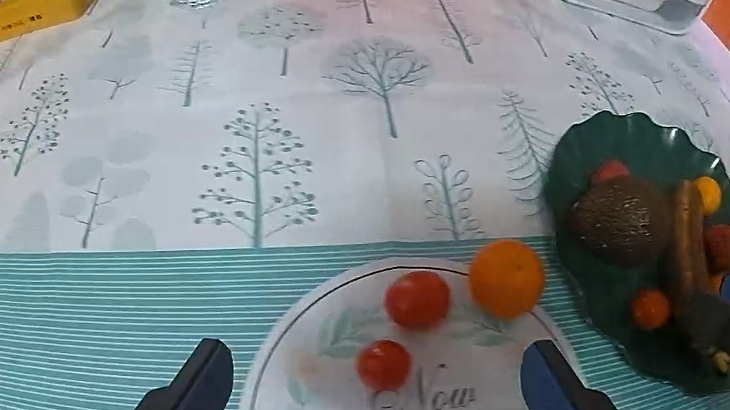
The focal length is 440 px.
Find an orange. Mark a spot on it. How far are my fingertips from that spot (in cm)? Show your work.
Where the fingertips would meet: pixel (370, 344), depth: about 13.1 cm
Orange: pixel (506, 274), depth: about 23.2 cm
Ahead = object depth - fingertip depth = 23.2 - 13.1 = 10.1 cm
Right of the fingertips: about 7.5 cm
Down from the fingertips: about -1.1 cm
Total distance = sqrt(ahead^2 + right^2 + down^2) = sqrt(10.1^2 + 7.5^2 + (-1.1)^2) = 12.6 cm
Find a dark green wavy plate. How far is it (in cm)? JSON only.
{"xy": [660, 155], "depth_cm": 32.0}
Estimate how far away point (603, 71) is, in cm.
39.3
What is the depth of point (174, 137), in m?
0.31
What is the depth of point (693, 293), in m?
0.23
